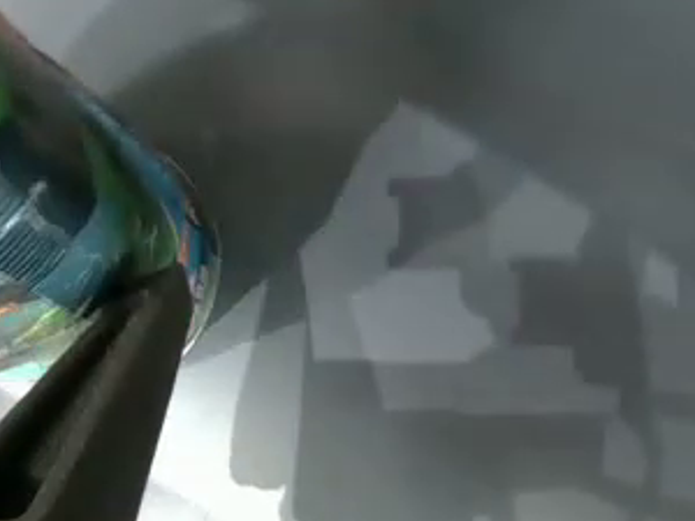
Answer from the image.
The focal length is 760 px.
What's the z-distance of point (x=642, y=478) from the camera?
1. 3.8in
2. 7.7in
2.
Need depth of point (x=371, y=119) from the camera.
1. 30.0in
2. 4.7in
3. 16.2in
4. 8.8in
4.
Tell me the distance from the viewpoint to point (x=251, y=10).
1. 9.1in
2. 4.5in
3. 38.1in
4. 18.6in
1.
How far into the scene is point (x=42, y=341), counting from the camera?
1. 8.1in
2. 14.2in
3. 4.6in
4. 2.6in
3.
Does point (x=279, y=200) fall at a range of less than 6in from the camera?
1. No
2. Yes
1.
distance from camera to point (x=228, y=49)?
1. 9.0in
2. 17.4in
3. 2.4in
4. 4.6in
1.
